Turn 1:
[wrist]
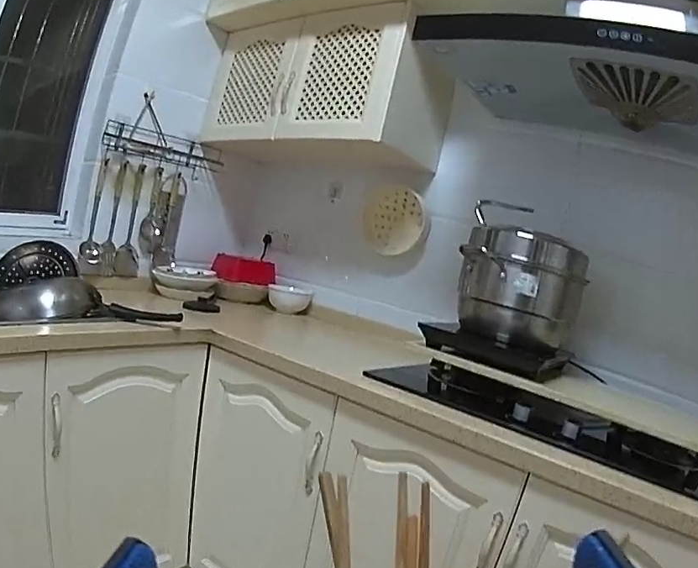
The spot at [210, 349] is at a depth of 124.2 cm.
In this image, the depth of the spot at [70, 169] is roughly 146.4 cm.
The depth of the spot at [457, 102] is 153.3 cm.
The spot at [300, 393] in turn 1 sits 106.8 cm from the camera.
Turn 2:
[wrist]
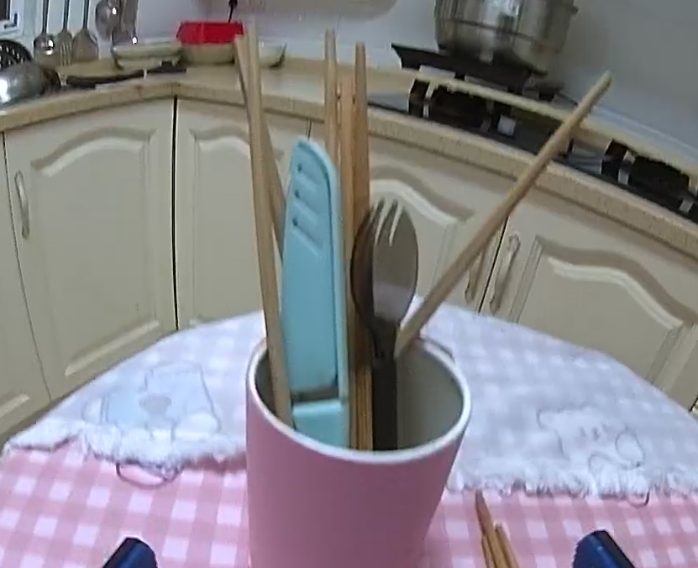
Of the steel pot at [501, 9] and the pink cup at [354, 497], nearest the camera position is the pink cup.
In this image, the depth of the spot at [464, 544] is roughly 24.0 cm.
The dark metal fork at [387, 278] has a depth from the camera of 20.5 cm.
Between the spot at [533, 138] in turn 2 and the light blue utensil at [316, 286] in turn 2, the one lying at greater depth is the spot at [533, 138] in turn 2.
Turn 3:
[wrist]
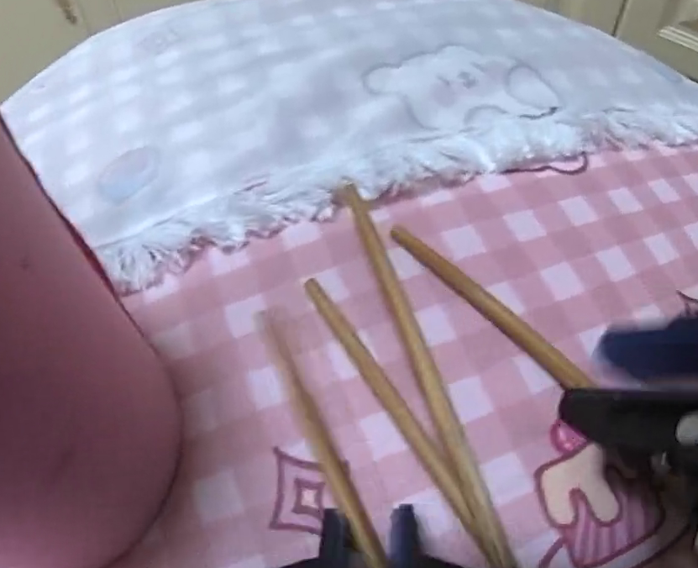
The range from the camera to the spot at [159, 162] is 19.4 cm.
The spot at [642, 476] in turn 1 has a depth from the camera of 72.7 cm.
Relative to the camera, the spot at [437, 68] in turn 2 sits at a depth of 94.5 cm.
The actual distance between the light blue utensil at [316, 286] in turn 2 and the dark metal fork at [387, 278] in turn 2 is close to 3.0 cm.
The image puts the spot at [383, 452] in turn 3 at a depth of 12.9 cm.
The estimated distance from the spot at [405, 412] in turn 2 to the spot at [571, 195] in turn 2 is 62.9 cm.
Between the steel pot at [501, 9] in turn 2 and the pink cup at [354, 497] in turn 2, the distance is 99.0 cm.
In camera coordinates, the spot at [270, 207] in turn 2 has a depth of 19.0 cm.
